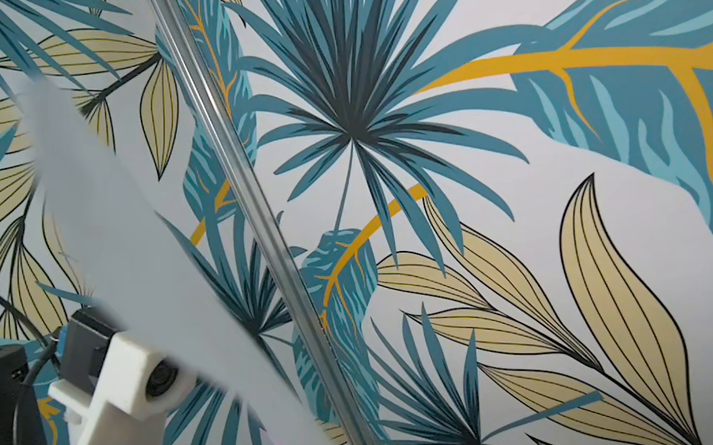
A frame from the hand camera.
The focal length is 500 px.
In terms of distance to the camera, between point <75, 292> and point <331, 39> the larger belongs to point <75, 292>.
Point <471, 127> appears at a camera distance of 18.8 in.
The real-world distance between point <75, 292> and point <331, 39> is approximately 19.0 in.
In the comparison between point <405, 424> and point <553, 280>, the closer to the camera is point <553, 280>.
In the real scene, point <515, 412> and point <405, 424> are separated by 10.2 in, point to point.
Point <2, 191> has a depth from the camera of 27.9 in.
